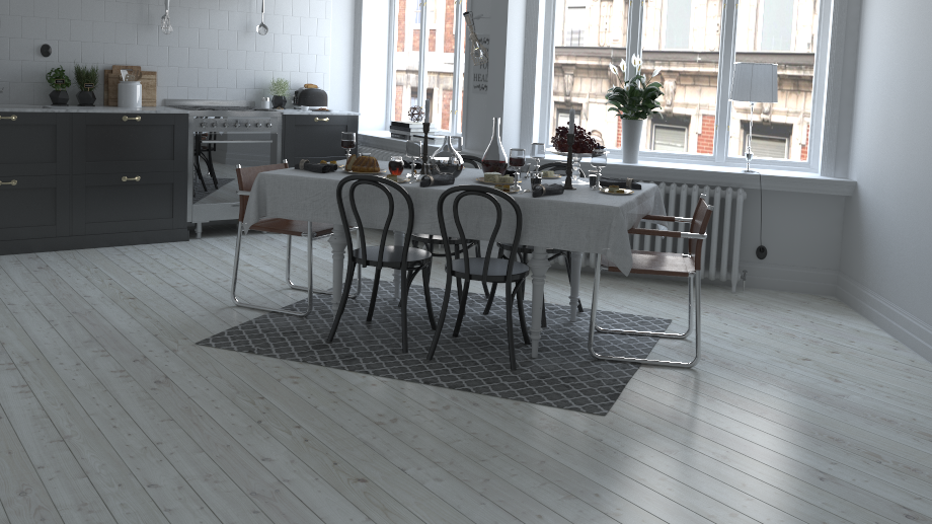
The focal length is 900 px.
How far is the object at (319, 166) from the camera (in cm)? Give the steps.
Endpoints: (297, 165), (337, 167)
Physical size ≈ 23.1 cm
Size in pixels = √((337 − 297)² + (167 − 165)²) = 40 px
Depth = focal length × physical size / size in pixels = 900 × 23.1 / 40 = 519.8 cm
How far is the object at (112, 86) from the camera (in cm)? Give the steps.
Endpoints: (102, 85), (156, 85)
Physical size ≈ 44.3 cm
Size in pixels = 156 − 102 = 54 px
Depth = focal length × physical size / size in pixels = 900 × 44.3 / 54 = 738.3 cm
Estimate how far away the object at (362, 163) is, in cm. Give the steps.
Endpoints: (345, 167), (380, 168)
Physical size ≈ 20.2 cm
Size in pixels = √((380 − 345)² + (168 − 167)²) = 35 px
Depth = focal length × physical size / size in pixels = 900 × 20.2 / 35 = 519.4 cm
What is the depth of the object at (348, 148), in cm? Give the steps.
Endpoints: (346, 131), (346, 167)
Physical size ≈ 21.2 cm
Size in pixels = 167 − 131 = 36 px
Depth = focal length × physical size / size in pixels = 900 × 21.2 / 36 = 530.0 cm
